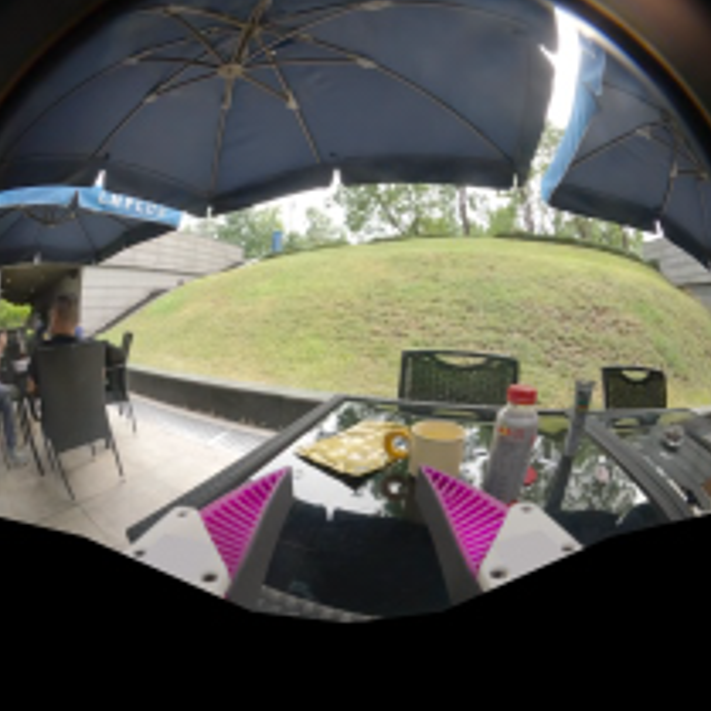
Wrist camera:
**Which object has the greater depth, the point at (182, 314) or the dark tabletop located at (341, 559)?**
the point at (182, 314)

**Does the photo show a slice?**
no

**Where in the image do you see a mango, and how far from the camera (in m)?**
This image doesn't seem to have a mango in it.

